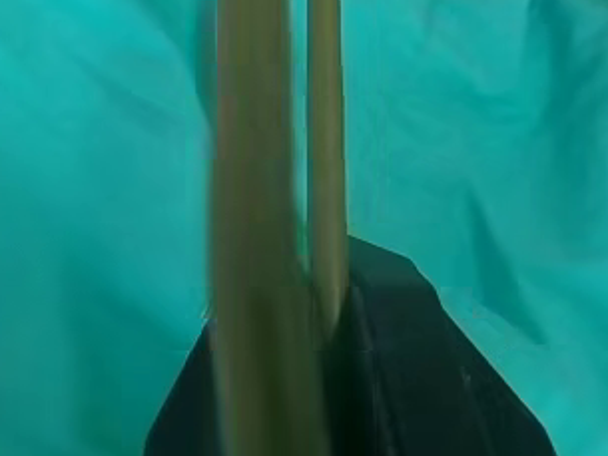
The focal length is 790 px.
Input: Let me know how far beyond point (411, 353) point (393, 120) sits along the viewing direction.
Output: roughly 14 cm
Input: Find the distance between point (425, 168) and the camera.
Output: roughly 20 cm
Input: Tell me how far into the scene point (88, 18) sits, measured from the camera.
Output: roughly 19 cm
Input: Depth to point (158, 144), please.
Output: roughly 18 cm
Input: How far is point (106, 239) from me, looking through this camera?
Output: roughly 17 cm
